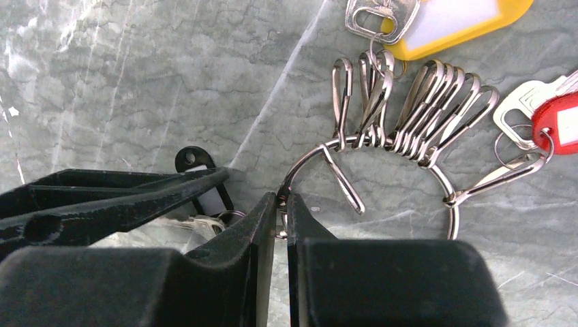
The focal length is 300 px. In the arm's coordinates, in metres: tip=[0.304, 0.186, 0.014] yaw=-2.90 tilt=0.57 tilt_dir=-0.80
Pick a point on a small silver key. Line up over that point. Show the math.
Small silver key: pixel (534, 92)
Where the gripper would land: (285, 195)
Gap right in the image ≈ 0.094 m
Gap up in the image ≈ 0.057 m
Image right, in the arm's axes = (cos(yaw), sin(yaw)) = (cos(-2.90), sin(-2.90)) = (-0.971, -0.239)
Image up, in the arm's axes = (-sin(yaw), cos(yaw)) = (0.239, -0.971)
Move = gap right × image right + gap up × image up = 0.094 × (-0.971, -0.239) + 0.057 × (0.239, -0.971) = (-0.078, -0.078) m
Goal = tip + move = (0.304, 0.186) + (-0.078, -0.078) = (0.226, 0.108) m
Length of the move = √((-0.078)² + (-0.078)²) = 0.110 m
Already lined up (within 0.02 m)? 0.110 ≥ 0.02, so no
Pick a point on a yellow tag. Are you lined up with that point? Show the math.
Yellow tag: pixel (452, 20)
Where the gripper would land: (285, 195)
Gap right in the image ≈ 0.063 m
Gap up in the image ≈ 0.081 m
Image right, in the arm's axes = (cos(yaw), sin(yaw)) = (cos(-2.90), sin(-2.90)) = (-0.971, -0.239)
Image up, in the arm's axes = (-sin(yaw), cos(yaw)) = (0.239, -0.971)
Move = gap right × image right + gap up × image up = 0.063 × (-0.971, -0.239) + 0.081 × (0.239, -0.971) = (-0.042, -0.094) m
Goal = tip + move = (0.304, 0.186) + (-0.042, -0.094) = (0.262, 0.092) m
Length of the move = √((-0.042)² + (-0.094)²) = 0.103 m
Lined up (within 0.02 m)? 0.103 ≥ 0.02, so no
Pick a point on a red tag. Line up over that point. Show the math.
Red tag: pixel (555, 117)
Where the gripper would land: (285, 195)
Gap right in the image ≈ 0.103 m
Gap up in the image ≈ 0.049 m
Image right, in the arm's axes = (cos(yaw), sin(yaw)) = (cos(-2.90), sin(-2.90)) = (-0.971, -0.239)
Image up, in the arm's axes = (-sin(yaw), cos(yaw)) = (0.239, -0.971)
Move = gap right × image right + gap up × image up = 0.103 × (-0.971, -0.239) + 0.049 × (0.239, -0.971) = (-0.088, -0.072) m
Goal = tip + move = (0.304, 0.186) + (-0.088, -0.072) = (0.216, 0.114) m
Length of the move = √((-0.088)² + (-0.072)²) = 0.114 m
Already lined up (within 0.02 m)? 0.114 ≥ 0.02, so no
